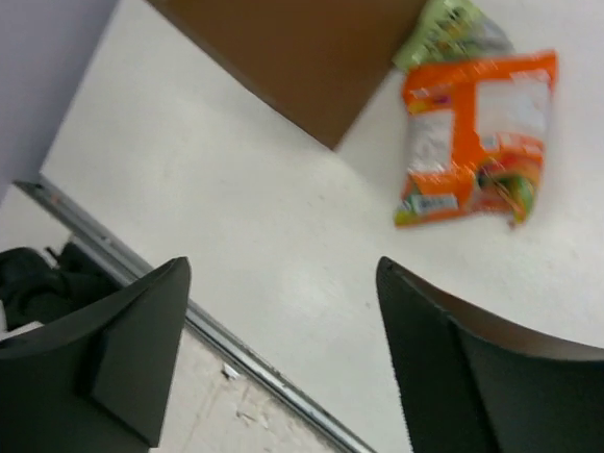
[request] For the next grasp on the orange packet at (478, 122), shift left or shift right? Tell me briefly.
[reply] Right, that's it.
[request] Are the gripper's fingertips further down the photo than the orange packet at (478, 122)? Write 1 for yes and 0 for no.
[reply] 1.
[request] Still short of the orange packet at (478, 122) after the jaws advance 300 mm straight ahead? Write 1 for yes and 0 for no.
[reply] 0
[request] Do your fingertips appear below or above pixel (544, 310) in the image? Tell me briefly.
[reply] The fingertips appear above pixel (544, 310) in the image.
